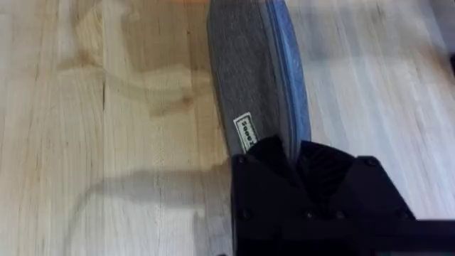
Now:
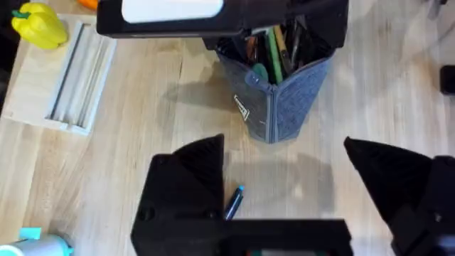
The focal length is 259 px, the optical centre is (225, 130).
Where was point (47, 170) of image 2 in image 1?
out of view
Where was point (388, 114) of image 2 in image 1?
[410, 123]
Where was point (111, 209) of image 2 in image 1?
out of view
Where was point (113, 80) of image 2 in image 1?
out of view
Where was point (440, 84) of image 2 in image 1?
[453, 76]
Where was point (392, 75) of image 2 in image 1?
[402, 72]
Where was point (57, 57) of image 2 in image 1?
out of view
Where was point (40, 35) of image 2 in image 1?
out of view
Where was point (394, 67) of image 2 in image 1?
[401, 61]
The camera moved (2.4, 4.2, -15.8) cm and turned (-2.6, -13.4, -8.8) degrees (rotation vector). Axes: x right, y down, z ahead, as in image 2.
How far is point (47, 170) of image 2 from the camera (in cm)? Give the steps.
Same point in image 1: out of view, so can't triangulate
Depth ~ 43.3 cm
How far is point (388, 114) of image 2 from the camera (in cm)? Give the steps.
Same point in image 1: (410, 123)
Lens distortion: small
With the camera's turn undone = (410, 123) rotated by (2.6, 13.4, 8.8) degrees = (521, 149)
Parallax in x = 521 - 388 = 133 px
Pixels from centre = 521 - 225 = 296 px
Depth = (focal length * move right - pixels from centre * move ahead) / parallax = (259 * 2.4 - 296 * (-15.8)) / 133 = (621.6 - (-4676.8)) / 133 = 5298.4 / 133 = 39.8 cm
